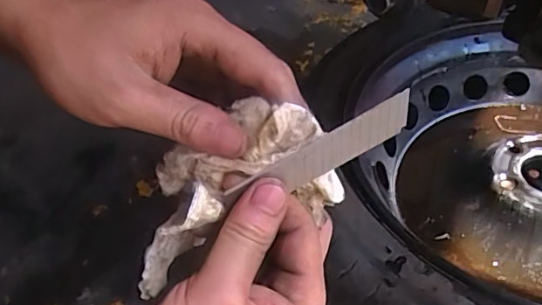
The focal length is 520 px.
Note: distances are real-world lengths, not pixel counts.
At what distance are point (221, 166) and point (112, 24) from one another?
0.270 ft

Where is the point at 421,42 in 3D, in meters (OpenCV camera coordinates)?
(0.227, -0.165, 0.765)

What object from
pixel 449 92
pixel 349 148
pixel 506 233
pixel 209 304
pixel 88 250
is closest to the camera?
pixel 209 304

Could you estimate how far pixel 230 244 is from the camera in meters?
0.234

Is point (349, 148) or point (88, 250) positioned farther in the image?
point (88, 250)

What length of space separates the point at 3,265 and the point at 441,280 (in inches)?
21.26

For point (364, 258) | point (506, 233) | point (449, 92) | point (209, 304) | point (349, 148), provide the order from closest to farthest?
point (209, 304) → point (349, 148) → point (364, 258) → point (506, 233) → point (449, 92)

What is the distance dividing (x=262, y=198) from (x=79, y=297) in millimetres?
474

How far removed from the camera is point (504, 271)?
0.580 metres

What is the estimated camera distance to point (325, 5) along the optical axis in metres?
1.073

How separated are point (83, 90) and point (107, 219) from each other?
50.3 centimetres

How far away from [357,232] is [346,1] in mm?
707

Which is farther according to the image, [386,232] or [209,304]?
[386,232]

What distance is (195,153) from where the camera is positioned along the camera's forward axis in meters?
0.254

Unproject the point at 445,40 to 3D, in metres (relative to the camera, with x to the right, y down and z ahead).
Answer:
(0.262, -0.167, 0.760)

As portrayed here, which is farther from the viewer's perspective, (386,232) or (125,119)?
(386,232)

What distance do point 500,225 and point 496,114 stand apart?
243 millimetres

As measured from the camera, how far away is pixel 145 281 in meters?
0.273

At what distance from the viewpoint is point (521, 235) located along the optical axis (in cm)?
58.9

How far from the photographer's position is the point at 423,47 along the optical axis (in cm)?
76.4

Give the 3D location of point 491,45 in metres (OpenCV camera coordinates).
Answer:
(0.346, -0.168, 0.790)

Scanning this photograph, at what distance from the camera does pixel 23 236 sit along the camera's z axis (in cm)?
71.6

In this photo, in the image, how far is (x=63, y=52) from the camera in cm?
24.3
